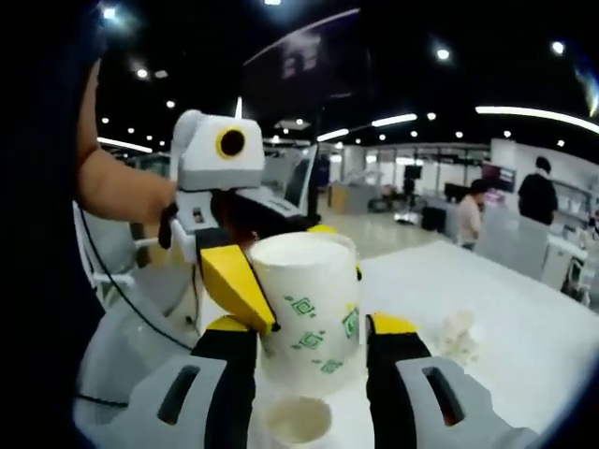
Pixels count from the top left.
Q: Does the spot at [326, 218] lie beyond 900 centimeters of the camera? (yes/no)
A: no
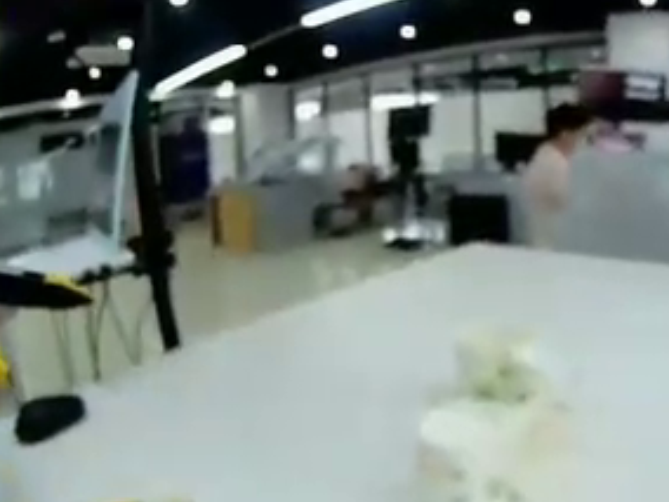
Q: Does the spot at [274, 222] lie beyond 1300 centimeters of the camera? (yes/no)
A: no
